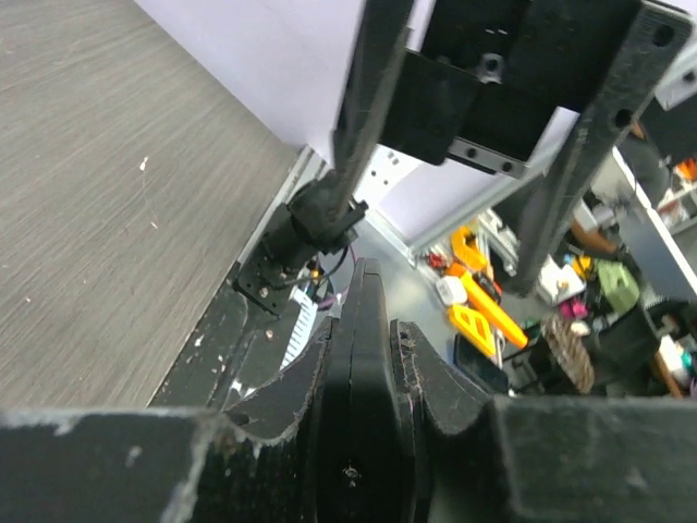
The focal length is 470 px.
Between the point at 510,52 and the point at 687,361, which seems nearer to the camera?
the point at 510,52

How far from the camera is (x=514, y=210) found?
1367 mm

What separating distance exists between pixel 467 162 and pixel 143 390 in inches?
13.65

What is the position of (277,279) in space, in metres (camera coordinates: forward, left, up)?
(0.616, 0.091, -0.023)

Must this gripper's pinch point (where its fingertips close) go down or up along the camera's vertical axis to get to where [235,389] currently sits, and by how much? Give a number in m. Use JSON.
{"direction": "down", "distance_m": 0.113}

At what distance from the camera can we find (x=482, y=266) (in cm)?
112.0

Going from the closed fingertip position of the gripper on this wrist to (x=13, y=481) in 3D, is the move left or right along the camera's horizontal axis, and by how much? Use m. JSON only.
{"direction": "left", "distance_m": 0.029}

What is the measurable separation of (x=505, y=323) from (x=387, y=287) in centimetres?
32.5

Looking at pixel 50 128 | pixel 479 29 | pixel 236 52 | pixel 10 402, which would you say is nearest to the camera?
pixel 479 29

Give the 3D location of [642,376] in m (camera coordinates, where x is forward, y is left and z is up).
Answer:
(2.624, -1.721, -0.674)

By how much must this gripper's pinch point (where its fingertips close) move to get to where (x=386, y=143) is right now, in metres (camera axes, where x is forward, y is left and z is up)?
(0.091, -0.013, 0.079)

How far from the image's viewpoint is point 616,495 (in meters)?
0.029

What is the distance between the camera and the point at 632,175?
0.856 m

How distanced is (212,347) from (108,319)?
105 millimetres

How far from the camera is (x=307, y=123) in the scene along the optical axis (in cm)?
85.6

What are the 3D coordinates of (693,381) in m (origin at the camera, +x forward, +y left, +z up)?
(2.498, -1.944, -0.680)

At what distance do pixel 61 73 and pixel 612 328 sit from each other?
2754mm

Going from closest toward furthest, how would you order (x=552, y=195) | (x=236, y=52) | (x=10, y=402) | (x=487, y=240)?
1. (x=552, y=195)
2. (x=10, y=402)
3. (x=236, y=52)
4. (x=487, y=240)

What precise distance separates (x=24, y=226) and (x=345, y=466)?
458 mm

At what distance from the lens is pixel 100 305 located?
441 millimetres

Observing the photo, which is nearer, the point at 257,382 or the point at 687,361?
the point at 257,382

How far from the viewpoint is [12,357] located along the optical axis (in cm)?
37.1

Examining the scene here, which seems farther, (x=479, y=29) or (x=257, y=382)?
(x=257, y=382)

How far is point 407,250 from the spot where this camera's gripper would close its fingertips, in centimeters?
80.9

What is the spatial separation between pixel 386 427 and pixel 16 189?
1.603ft

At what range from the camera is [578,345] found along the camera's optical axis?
2003mm

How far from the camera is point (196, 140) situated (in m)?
0.667
